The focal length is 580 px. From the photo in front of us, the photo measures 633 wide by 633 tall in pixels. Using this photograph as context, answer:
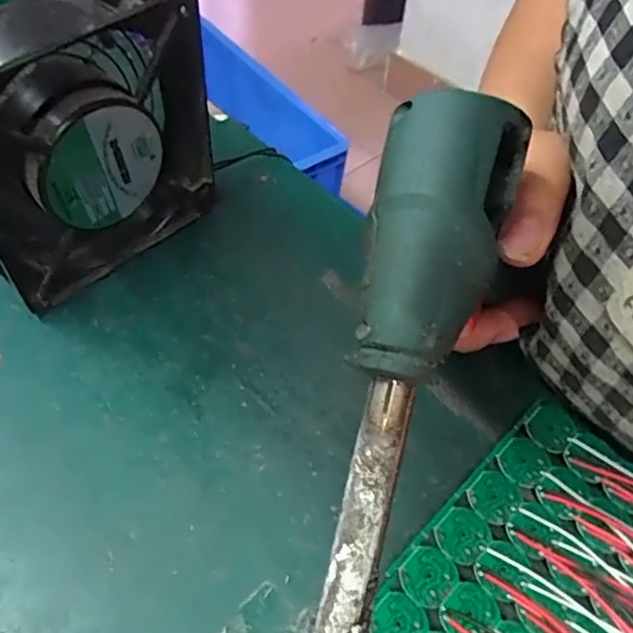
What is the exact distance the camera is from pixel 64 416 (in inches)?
9.91

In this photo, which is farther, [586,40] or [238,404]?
[238,404]

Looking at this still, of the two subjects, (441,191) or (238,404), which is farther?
(238,404)

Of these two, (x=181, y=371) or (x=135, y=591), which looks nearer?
(x=135, y=591)

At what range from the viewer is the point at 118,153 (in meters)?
0.258

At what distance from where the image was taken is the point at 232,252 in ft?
1.049

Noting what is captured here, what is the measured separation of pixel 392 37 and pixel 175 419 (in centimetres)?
205.0

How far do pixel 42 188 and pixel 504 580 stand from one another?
0.792 ft

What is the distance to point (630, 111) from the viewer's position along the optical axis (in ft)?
0.605

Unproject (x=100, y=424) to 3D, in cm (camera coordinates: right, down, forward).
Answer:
(-9.7, 4.8, 25.2)

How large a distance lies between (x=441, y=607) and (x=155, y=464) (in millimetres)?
126

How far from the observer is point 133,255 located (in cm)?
31.1

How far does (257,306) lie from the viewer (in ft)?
0.973

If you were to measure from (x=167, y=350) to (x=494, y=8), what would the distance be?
1.524 metres

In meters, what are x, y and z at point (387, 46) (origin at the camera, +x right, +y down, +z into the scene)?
(0.232, -0.906, 2.059)

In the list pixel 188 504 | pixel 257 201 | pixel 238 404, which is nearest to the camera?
pixel 188 504

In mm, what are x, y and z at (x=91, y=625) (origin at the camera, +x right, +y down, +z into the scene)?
(-82, 113, 201)

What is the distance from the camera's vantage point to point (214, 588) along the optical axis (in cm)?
21.2

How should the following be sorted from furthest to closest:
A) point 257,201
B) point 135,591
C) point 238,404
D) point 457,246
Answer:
point 257,201 > point 238,404 > point 135,591 > point 457,246

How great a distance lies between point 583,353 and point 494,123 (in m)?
0.097

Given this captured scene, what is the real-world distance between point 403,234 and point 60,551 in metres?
0.176

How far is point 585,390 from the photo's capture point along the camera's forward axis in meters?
0.237

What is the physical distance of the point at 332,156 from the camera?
90.1 centimetres
